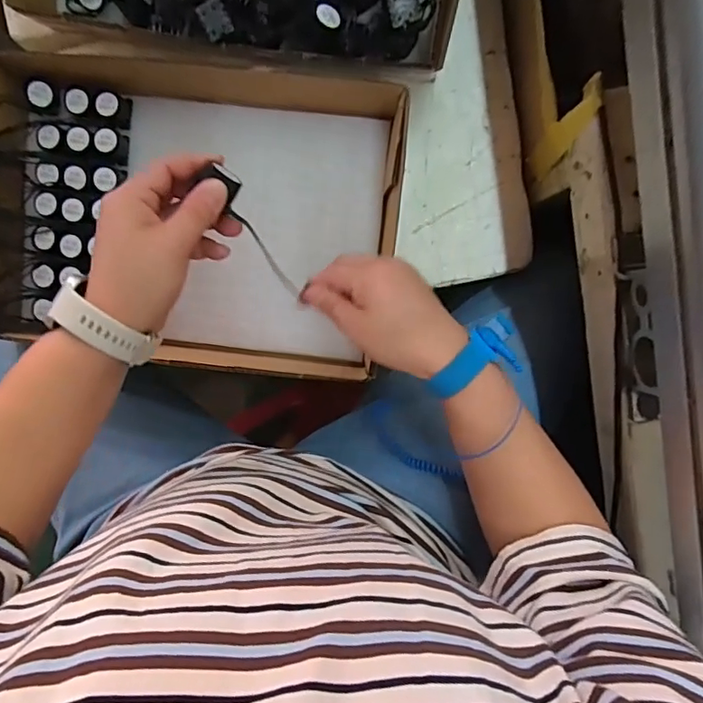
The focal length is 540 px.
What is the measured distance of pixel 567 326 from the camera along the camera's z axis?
1.740 feet

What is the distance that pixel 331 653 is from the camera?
0.726ft

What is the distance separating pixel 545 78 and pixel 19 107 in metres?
0.455

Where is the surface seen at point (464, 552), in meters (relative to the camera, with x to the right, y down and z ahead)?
(0.092, 0.167, 0.443)

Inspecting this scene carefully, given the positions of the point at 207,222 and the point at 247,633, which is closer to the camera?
the point at 247,633

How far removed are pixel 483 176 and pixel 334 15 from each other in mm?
189

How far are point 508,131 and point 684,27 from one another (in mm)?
234

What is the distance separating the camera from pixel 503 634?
0.268 meters

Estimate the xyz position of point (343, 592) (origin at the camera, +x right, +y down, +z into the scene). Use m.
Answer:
(-0.004, 0.115, 0.250)

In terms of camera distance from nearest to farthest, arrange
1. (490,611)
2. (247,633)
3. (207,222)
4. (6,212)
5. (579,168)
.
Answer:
(247,633) < (490,611) < (207,222) < (579,168) < (6,212)

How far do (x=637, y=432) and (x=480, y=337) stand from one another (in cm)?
14.8

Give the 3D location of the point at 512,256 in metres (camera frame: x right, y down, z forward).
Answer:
(0.150, -0.088, 0.527)

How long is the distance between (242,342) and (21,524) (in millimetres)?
266

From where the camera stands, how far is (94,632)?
0.206 meters

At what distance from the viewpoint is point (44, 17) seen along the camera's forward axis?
1.495 ft

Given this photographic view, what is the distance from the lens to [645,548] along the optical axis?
410 millimetres

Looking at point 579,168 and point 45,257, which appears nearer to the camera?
point 579,168

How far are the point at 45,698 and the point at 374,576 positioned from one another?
5.82 inches

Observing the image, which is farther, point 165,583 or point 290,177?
point 290,177

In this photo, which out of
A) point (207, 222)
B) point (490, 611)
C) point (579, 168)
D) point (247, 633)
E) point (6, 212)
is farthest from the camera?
point (6, 212)

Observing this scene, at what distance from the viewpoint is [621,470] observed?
43.0 cm

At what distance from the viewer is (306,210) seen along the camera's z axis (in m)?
0.505

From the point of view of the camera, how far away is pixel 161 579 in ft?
0.799
